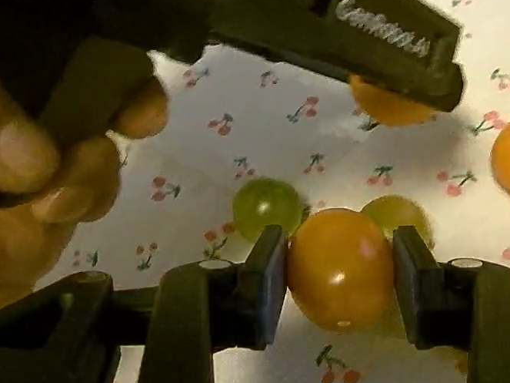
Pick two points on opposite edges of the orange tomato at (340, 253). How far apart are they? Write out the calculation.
Physical size ≈ 3.0 cm
Edge pixels: (340, 209), (340, 332)
Size in the image = 332 - 209 = 123 px
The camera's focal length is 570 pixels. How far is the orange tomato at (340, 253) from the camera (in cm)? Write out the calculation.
Depth = focal length · physical size / size in the image = 570 · 3.0 / 123 = 13.9 cm
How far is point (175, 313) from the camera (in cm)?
7.9
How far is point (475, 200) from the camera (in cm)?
22.2
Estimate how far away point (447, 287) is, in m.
0.102
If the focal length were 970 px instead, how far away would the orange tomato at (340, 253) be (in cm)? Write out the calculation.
Depth = focal length · physical size / size in the image = 970 · 3.0 / 123 = 23.7 cm
